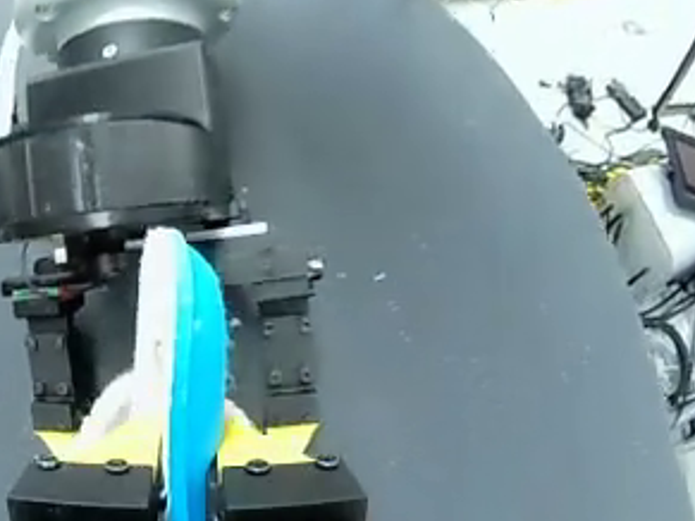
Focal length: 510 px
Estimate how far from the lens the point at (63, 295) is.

7.1 in

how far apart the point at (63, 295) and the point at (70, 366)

1.2 in

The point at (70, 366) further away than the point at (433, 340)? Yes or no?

no

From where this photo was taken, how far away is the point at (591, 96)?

57.3 in

